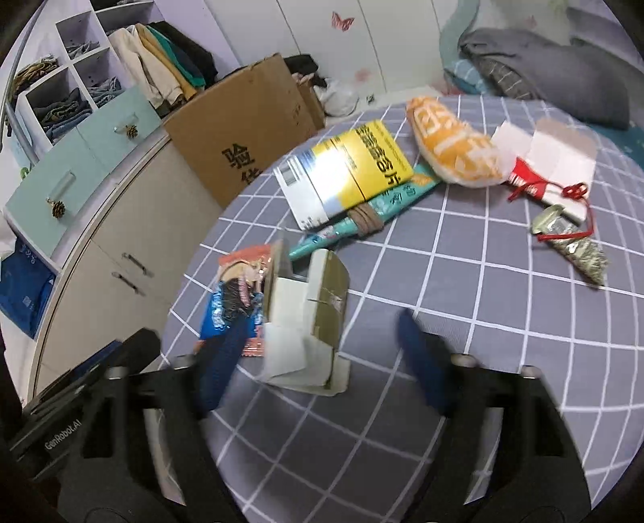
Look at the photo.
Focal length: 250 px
Of the spot at (411, 207) and the checked tablecloth seen at (463, 306), the camera is closer to the checked tablecloth seen at (463, 306).
Of the opened small carton seen at (308, 318) and the spot at (379, 92), the one farther from the camera is the spot at (379, 92).
Taking the spot at (325, 425) as the reference, the spot at (143, 239) is farther away by 54.5 centimeters.
